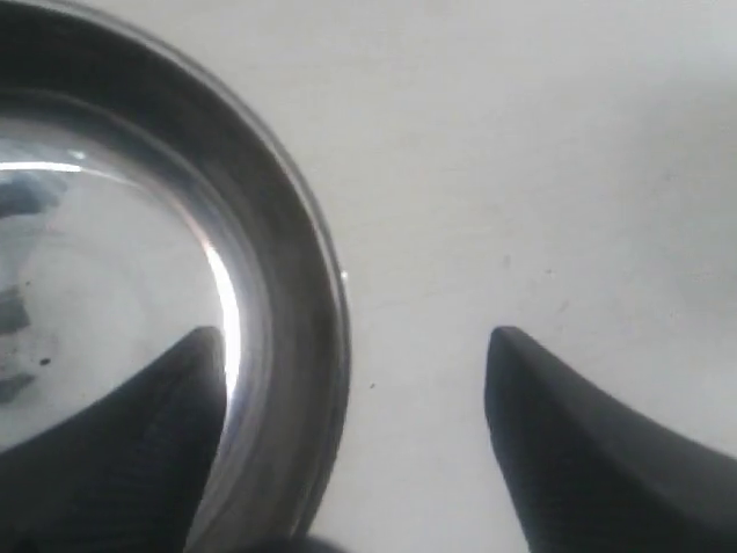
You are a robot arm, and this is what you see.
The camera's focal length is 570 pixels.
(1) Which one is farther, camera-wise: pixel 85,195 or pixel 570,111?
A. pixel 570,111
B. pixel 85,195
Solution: A. pixel 570,111
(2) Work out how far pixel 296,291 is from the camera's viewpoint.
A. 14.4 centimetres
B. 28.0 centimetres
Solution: A. 14.4 centimetres
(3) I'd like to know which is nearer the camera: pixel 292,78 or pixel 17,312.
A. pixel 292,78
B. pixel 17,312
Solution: B. pixel 17,312
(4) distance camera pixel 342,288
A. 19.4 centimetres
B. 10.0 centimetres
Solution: A. 19.4 centimetres
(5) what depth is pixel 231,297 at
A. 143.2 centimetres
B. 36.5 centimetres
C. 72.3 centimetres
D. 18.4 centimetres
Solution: D. 18.4 centimetres
